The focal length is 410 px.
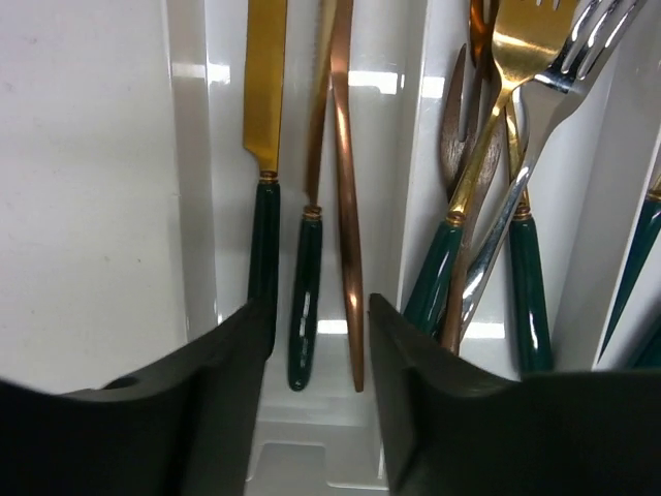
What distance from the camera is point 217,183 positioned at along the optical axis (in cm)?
17.2

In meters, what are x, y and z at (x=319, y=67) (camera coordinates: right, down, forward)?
(-0.005, -0.069, 0.154)

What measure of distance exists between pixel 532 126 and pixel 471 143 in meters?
0.02

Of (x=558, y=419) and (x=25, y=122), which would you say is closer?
(x=558, y=419)

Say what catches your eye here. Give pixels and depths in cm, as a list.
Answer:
- copper knife [343,207]: 16.8 cm
- gold knife [266,93]: 15.4 cm
- white tray [191,155]: 17.0 cm

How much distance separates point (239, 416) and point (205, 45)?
13.5cm

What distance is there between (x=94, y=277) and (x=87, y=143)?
6.2cm

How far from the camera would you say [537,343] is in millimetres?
180

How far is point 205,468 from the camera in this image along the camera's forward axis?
0.08 m

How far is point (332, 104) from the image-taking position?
6.25 inches

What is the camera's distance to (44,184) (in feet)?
0.58

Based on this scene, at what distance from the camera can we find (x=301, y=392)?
0.20 metres

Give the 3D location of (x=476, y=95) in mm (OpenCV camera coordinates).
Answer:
(54, -58, 152)

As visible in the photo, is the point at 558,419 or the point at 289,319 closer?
the point at 558,419

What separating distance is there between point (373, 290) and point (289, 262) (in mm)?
39

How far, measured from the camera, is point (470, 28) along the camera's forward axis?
0.15 m

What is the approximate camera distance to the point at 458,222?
6.21 inches

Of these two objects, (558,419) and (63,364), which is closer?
(558,419)
